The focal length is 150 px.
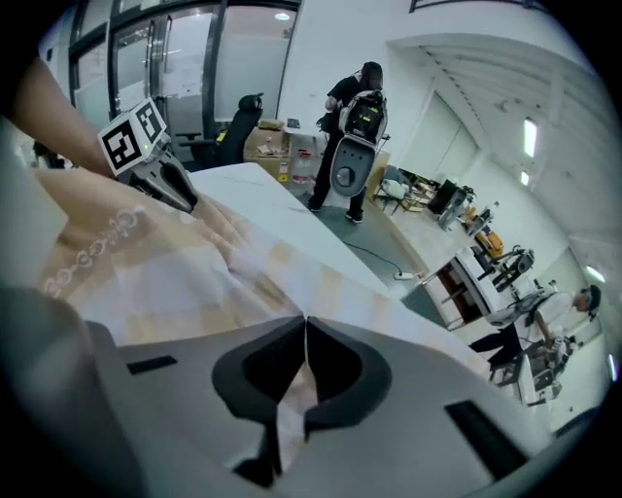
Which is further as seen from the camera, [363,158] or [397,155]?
[397,155]

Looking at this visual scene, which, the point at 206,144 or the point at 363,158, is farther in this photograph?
the point at 363,158

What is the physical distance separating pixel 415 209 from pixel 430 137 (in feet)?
5.67

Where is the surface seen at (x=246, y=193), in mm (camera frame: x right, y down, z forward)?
(-147, -122, 319)

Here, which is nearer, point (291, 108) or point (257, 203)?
point (257, 203)

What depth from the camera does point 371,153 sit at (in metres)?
0.97

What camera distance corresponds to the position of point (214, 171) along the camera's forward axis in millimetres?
368

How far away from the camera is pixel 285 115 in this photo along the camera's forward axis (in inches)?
61.42

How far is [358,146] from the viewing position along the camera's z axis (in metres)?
0.97

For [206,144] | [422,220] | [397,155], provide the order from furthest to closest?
[422,220], [397,155], [206,144]

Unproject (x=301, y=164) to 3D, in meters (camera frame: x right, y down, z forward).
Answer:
(-0.089, -0.964, 1.636)

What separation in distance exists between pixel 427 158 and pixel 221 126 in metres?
4.29

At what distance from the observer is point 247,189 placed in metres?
0.33

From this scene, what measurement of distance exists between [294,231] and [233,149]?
4.039 feet

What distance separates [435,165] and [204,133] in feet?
16.61

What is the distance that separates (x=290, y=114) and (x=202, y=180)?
2.00 meters

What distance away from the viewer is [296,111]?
1551mm

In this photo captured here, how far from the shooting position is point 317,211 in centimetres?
174.9

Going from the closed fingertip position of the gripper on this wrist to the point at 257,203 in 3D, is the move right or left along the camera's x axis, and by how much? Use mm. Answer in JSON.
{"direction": "left", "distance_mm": 105}

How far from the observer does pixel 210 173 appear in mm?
356

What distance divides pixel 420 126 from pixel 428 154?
83.8 centimetres

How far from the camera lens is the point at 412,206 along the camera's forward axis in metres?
3.07

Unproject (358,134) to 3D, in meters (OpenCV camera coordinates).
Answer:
(0.371, -0.837, 0.931)

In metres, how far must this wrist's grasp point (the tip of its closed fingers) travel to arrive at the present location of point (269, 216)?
0.22

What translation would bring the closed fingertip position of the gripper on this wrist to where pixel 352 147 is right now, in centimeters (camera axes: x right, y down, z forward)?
(33.7, -80.2, 87.5)

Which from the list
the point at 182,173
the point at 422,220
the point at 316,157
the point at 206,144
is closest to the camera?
the point at 182,173
